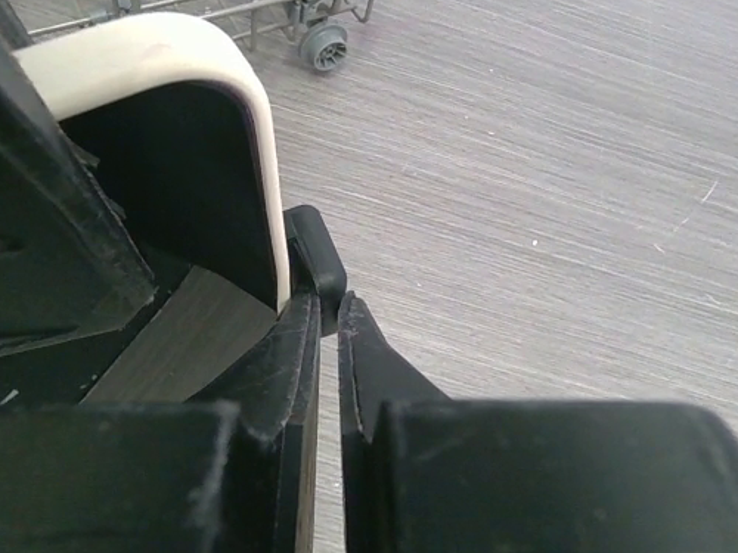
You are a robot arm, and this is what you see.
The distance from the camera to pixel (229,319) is 0.15 meters.
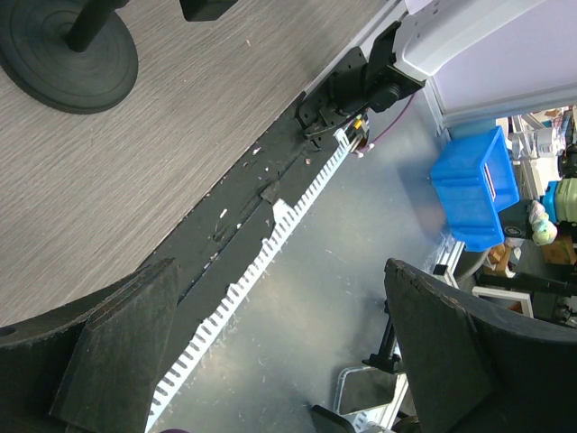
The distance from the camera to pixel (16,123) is 0.29 meters.
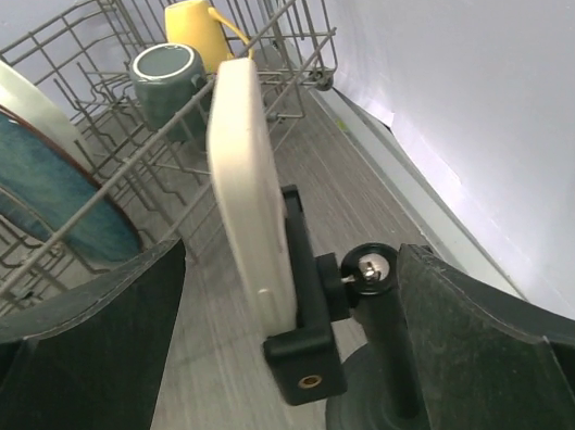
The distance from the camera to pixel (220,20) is 0.56 meters.
